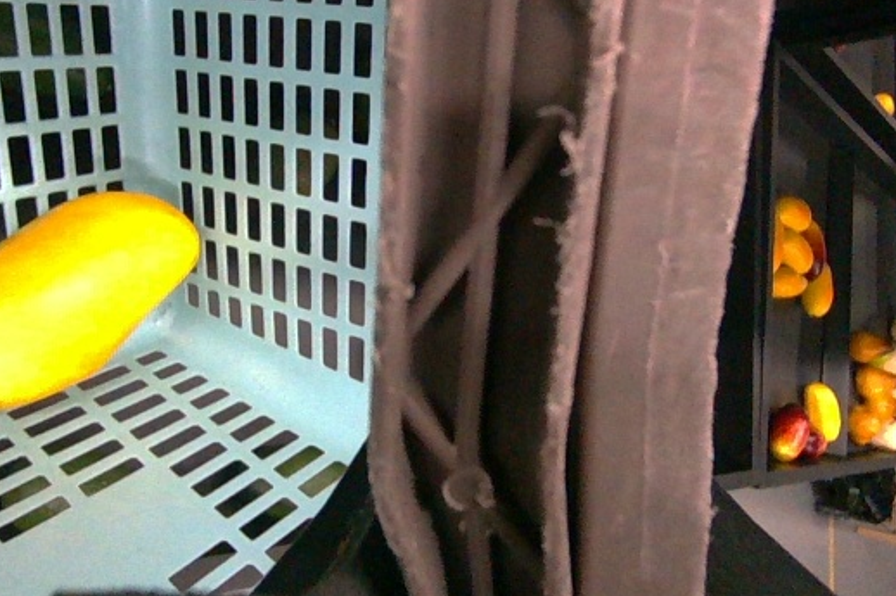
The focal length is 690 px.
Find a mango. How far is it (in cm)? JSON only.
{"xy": [49, 299], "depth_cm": 26.1}
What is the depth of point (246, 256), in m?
0.32
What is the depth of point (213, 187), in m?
0.32
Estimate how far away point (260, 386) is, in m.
0.32
